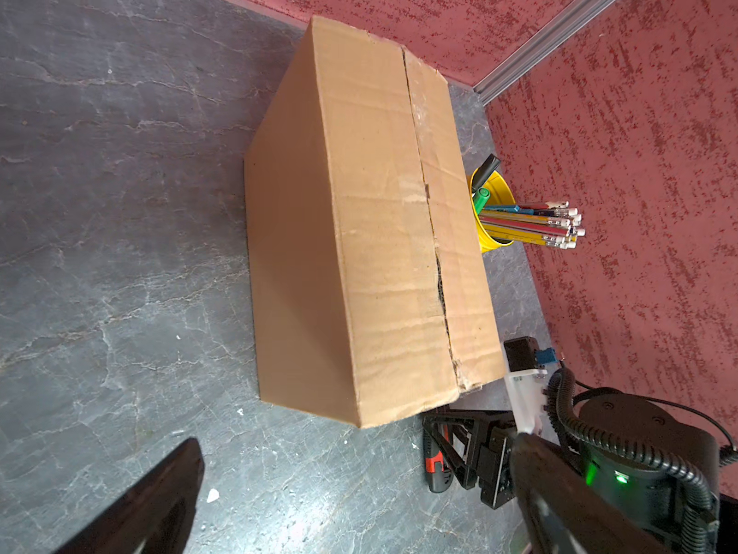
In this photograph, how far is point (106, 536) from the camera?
6.0 centimetres

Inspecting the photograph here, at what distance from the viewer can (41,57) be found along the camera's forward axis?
9.48 inches

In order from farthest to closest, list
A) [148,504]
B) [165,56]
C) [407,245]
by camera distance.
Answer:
1. [165,56]
2. [407,245]
3. [148,504]

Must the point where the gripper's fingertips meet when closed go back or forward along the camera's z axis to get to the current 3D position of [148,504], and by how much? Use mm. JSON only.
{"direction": "back", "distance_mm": 25}

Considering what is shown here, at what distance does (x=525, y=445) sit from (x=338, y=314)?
0.102 metres

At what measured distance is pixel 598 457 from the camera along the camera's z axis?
0.220 meters

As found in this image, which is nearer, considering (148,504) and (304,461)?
(148,504)

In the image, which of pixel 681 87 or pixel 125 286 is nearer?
pixel 125 286

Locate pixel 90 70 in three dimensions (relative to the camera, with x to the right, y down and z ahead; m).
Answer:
(-0.241, -0.167, 0.259)

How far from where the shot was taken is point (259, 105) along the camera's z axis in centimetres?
35.0

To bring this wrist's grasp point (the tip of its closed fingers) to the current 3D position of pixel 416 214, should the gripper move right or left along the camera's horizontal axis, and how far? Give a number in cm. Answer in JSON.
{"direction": "right", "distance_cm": 3.4}

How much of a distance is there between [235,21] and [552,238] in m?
0.421

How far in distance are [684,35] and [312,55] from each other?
61.1 cm

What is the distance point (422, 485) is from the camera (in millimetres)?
364

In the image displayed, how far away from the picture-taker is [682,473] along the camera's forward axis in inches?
7.61

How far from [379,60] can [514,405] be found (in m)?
0.286

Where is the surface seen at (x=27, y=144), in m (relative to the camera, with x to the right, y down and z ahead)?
(-0.258, -0.093, 0.225)

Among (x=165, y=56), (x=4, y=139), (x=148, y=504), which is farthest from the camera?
(x=165, y=56)

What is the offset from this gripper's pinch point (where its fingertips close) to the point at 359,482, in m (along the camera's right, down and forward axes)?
(-0.006, 0.146, 0.226)

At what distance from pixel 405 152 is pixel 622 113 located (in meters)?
0.554

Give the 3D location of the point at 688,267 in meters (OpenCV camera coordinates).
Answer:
(0.493, -0.014, 0.500)

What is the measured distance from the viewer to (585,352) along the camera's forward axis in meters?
0.625

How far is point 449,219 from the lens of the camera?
219 mm

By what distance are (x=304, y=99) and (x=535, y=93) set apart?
62.4cm

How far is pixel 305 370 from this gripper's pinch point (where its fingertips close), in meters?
0.114

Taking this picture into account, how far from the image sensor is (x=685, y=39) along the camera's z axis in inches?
18.70

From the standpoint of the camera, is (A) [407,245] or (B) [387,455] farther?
(B) [387,455]
